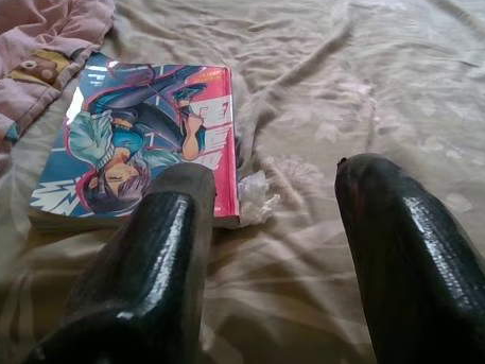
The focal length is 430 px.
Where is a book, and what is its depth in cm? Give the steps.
Pixel: (137, 120)
Edge pixels: (54, 142), (233, 137)
Apparent size = sqrt((233 - 54)^2 + (142 - 137)^2) = 179 px
Real size: about 14.3 cm
Depth = focal length * real size / apparent size = 430 * 14.3 / 179 = 34.4 cm
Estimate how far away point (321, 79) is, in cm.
48.0
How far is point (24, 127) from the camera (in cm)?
35.4
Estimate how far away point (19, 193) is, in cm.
31.4
